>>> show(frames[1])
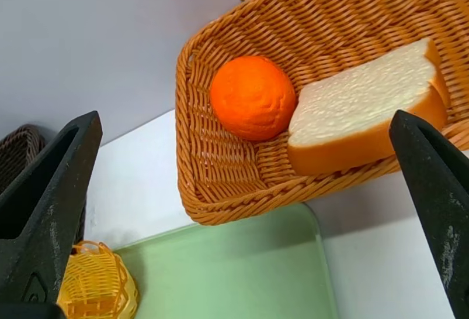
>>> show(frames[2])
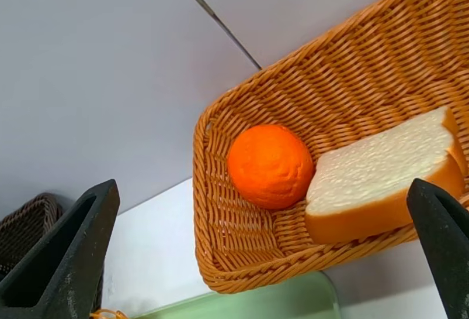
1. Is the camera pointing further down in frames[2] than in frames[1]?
no
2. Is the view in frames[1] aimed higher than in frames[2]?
no
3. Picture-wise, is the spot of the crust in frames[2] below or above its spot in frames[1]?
below
